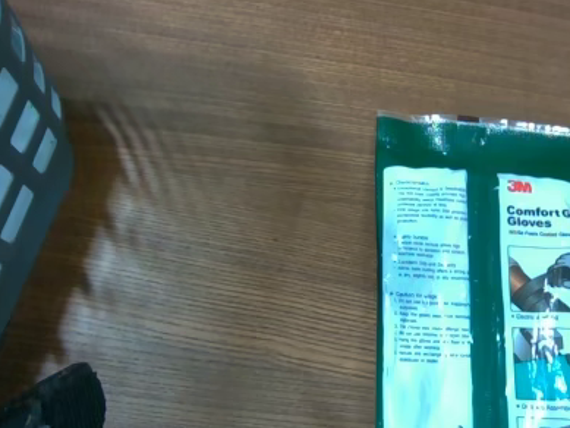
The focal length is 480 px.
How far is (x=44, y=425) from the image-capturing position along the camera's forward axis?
0.278 ft

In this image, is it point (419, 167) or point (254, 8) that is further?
point (254, 8)

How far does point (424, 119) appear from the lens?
1.022 ft

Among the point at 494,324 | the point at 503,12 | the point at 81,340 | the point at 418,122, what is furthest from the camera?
the point at 503,12

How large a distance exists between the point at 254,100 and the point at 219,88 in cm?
2.4

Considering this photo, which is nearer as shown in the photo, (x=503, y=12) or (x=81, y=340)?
(x=81, y=340)

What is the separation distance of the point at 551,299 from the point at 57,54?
0.344m

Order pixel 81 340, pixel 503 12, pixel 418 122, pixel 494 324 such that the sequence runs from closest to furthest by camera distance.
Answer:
pixel 494 324
pixel 81 340
pixel 418 122
pixel 503 12

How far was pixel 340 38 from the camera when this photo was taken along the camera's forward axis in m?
0.336

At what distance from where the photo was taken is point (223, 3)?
0.347 metres

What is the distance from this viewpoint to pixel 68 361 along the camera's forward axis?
10.50 inches

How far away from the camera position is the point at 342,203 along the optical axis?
0.293 meters

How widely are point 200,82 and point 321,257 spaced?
14.2 centimetres

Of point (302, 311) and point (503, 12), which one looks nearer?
point (302, 311)

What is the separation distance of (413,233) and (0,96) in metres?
0.206

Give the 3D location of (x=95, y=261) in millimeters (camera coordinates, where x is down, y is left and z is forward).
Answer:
(27, 105, 285)

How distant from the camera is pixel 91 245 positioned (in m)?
0.288

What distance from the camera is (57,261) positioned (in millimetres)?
285

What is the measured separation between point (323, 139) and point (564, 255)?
0.164m

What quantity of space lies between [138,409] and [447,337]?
0.168m

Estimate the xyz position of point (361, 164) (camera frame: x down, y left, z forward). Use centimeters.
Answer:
(-3.1, -4.9, 30.2)

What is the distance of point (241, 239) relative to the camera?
0.287m

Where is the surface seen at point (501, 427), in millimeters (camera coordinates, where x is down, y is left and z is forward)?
(112, -113, 233)
